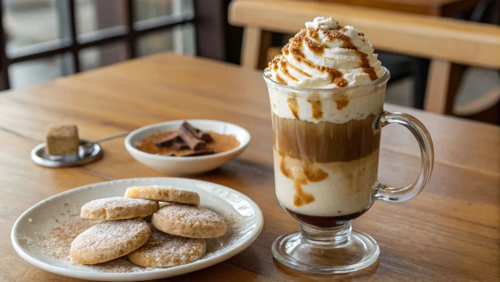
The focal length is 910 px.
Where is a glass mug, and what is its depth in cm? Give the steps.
Position in the image: (334, 170)
Opposite edges: (324, 272), (343, 87)
Size in pixels = sqrt((343 - 324)^2 + (272 - 87)^2) = 186 px
Actual size: about 13.6 cm
Depth = focal length * actual size / size in pixels = 910 * 13.6 / 186 = 66.5 cm
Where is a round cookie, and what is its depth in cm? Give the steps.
Position in the image: (109, 241)
Opposite edges: (69, 254), (149, 227)
Size in pixels = sqrt((149 - 69)^2 + (254 - 227)^2) = 84 px
Actual size: about 5.9 cm
Depth = focal length * actual size / size in pixels = 910 * 5.9 / 84 = 63.9 cm
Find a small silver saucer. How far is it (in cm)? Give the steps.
Position in the image: (66, 159)
Opposite edges: (31, 158), (102, 154)
Size in pixels = sqrt((102 - 31)^2 + (158 - 154)^2) = 71 px
Actual size: about 6.9 cm
Depth = focal length * actual size / size in pixels = 910 * 6.9 / 71 = 88.4 cm
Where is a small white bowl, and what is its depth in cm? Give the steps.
Position in the image: (187, 161)
Opposite edges: (129, 152), (249, 141)
Size in pixels = sqrt((249 - 129)^2 + (152 - 141)^2) = 121 px
Actual size: about 11.1 cm
Depth = focal length * actual size / size in pixels = 910 * 11.1 / 121 = 83.5 cm
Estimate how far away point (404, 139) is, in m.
0.943
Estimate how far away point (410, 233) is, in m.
0.730
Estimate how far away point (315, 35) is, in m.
0.670
